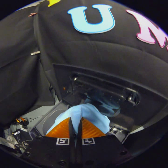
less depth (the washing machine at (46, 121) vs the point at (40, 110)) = The washing machine at (46, 121)
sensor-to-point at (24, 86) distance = 0.706 metres
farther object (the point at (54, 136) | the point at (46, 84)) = The point at (46, 84)
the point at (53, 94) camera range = 1.070 metres
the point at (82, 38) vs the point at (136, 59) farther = The point at (82, 38)
